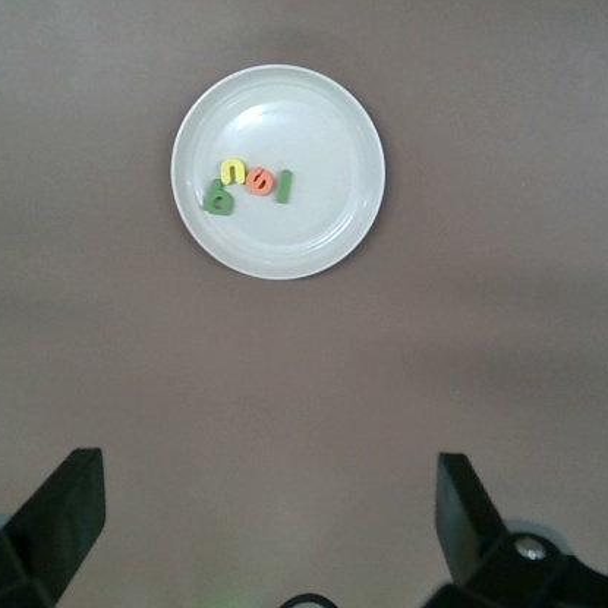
Compared with the fingertips, the beige plate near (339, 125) sits off to the side by 39 mm to the right.
From the viewpoint of this photo, the beige plate is 533 mm away.
